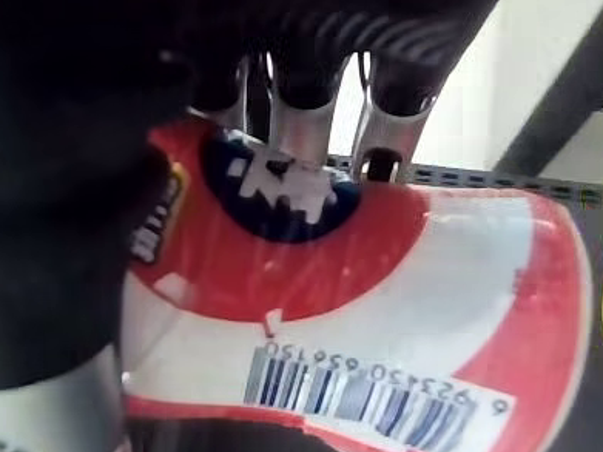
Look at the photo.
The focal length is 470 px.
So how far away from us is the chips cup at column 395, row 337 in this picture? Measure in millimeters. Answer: 88 mm from the camera.
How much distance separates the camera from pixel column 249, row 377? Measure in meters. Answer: The depth is 0.087 m.
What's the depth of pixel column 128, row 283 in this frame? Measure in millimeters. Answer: 80 mm or so.
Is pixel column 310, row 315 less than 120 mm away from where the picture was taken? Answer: Yes.
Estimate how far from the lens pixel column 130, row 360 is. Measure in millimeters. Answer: Around 84 mm.
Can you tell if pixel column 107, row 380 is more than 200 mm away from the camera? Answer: No.
